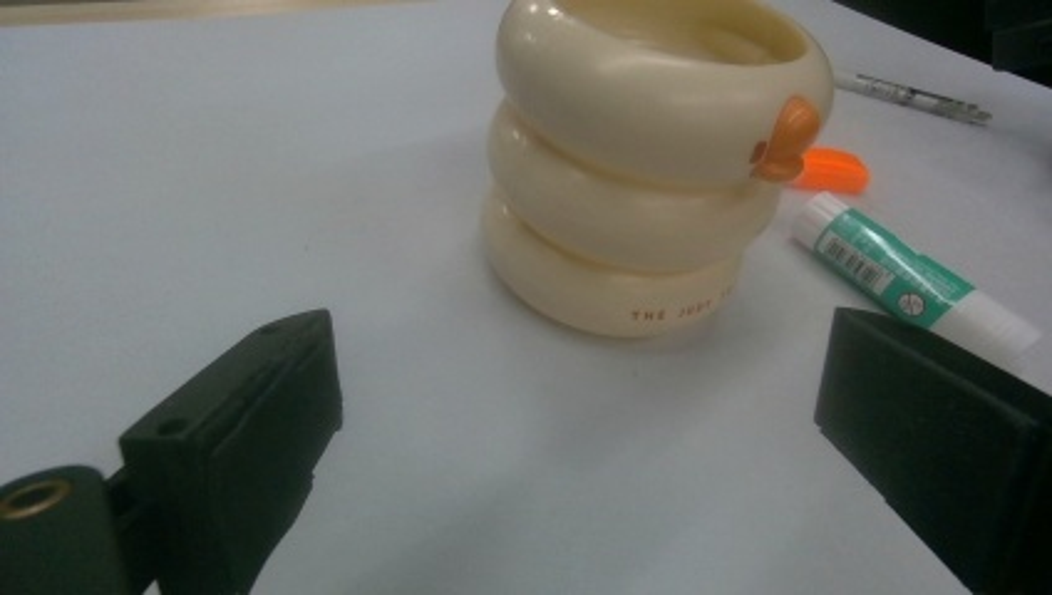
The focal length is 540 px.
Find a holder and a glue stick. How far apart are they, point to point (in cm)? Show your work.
Holder: pixel (651, 159), depth ≈ 13.9 cm
Glue stick: pixel (911, 266), depth ≈ 21.5 cm
Difference across the image ≈ 12.5 cm
Depth difference = 21.5 − 13.9 = 7.6 cm
Total distance = √(difference across the image² + depth difference²) = √(12.5² + 7.6²) = 14.6 cm
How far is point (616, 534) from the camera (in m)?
0.150
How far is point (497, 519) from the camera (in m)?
0.148
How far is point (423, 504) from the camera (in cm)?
14.8
